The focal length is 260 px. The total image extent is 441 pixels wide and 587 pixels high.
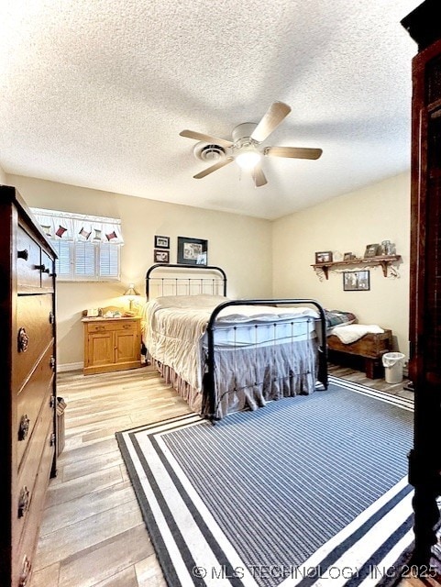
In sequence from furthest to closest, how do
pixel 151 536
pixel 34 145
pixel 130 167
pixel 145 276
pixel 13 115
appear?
1. pixel 145 276
2. pixel 130 167
3. pixel 34 145
4. pixel 13 115
5. pixel 151 536

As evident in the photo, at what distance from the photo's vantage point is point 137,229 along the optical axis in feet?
14.4

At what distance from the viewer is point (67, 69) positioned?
182cm

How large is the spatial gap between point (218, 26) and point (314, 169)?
7.42 feet

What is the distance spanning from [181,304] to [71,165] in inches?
91.6

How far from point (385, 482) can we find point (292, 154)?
259cm

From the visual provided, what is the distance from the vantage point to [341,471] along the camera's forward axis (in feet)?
5.37

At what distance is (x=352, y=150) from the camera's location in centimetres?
298

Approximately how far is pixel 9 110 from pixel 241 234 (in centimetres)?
402

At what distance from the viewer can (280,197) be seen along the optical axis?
446 cm

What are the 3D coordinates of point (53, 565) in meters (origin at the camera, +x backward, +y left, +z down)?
(-1.08, 0.70, 1.14)

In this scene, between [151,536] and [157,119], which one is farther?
[157,119]

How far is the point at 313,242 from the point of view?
16.4ft

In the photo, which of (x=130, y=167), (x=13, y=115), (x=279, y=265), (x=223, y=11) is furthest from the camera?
(x=279, y=265)

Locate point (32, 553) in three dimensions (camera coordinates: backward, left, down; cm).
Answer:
(-100, 73, 101)

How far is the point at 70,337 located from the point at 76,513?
3.02 m

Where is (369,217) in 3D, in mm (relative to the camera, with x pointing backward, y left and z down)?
(-4039, -2352, -1191)

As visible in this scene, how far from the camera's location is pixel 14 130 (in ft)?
8.29

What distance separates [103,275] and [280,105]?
134 inches

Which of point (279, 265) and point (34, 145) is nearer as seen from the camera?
point (34, 145)

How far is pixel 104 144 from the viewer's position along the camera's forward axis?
2.77m

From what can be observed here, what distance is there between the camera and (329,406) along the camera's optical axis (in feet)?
8.39

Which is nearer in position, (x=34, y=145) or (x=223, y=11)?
(x=223, y=11)
